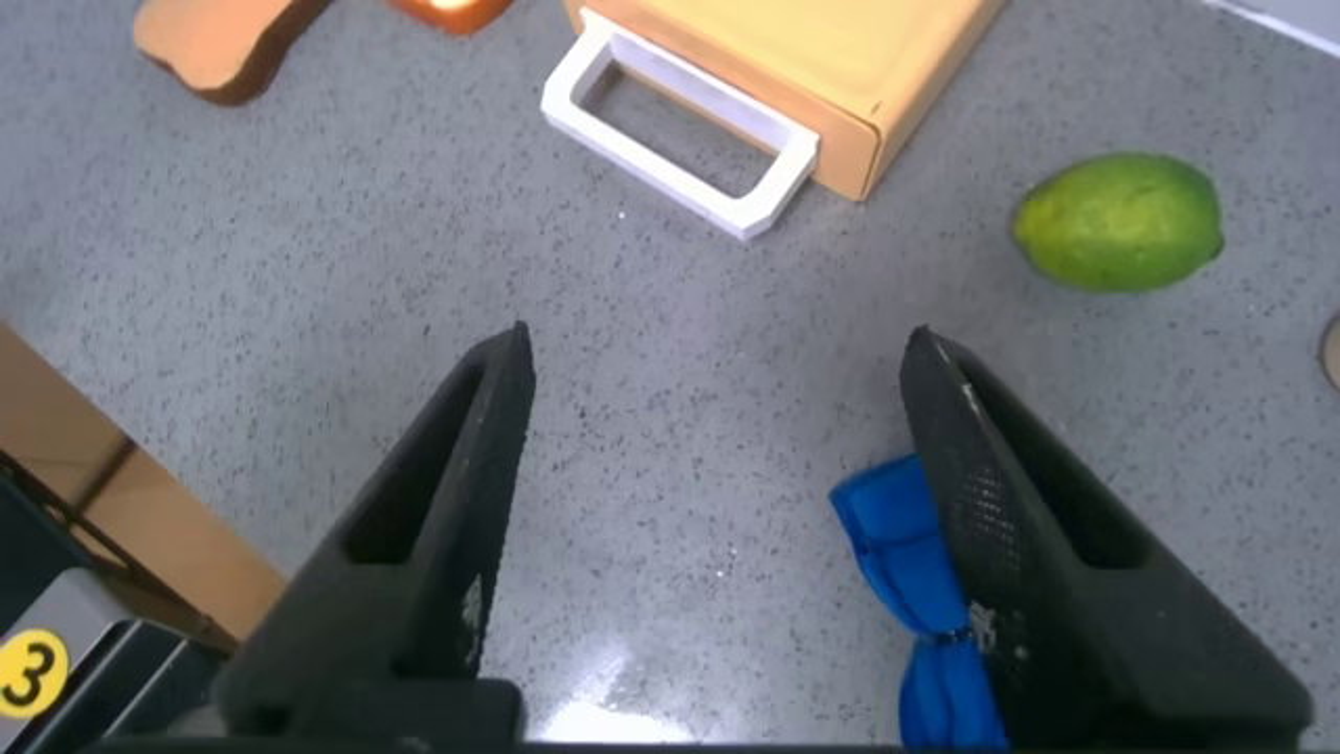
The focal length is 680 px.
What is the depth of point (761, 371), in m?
0.362
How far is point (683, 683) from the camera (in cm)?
33.6
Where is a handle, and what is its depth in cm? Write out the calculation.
Location: (608, 45)
Edge pixels: (646, 180), (705, 75)
Apparent span = sqrt((705 - 646)^2 + (180 - 75)^2) = 120 px
True span: about 6.1 cm
Depth = focal length * true span / apparent span = 680 * 6.1 / 120 = 34.6 cm
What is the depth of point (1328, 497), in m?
0.314
